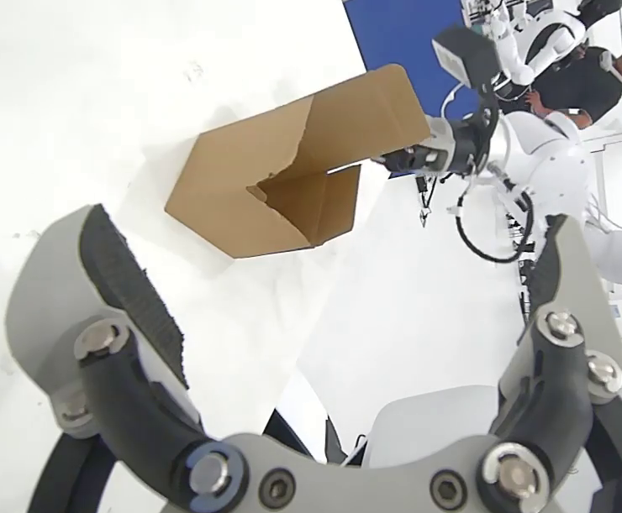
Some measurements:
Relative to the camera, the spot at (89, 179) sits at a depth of 264 mm.
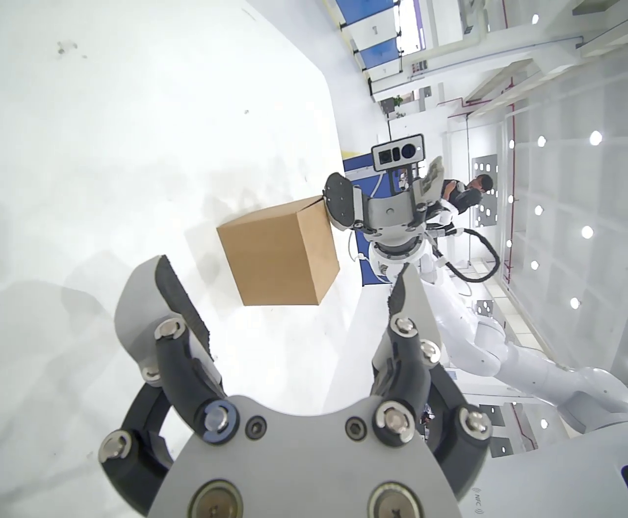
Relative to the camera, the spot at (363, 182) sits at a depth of 1182 mm.
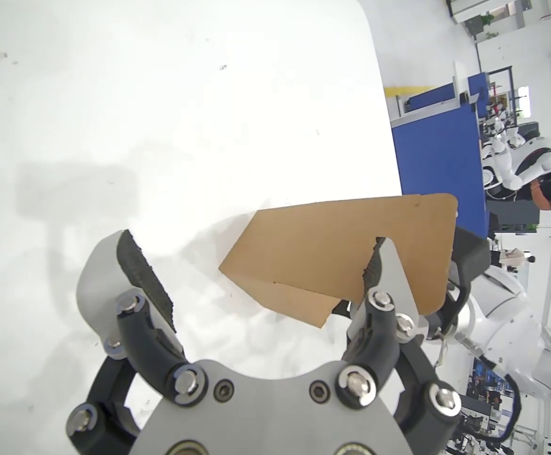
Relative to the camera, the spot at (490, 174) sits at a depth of 1857 mm.
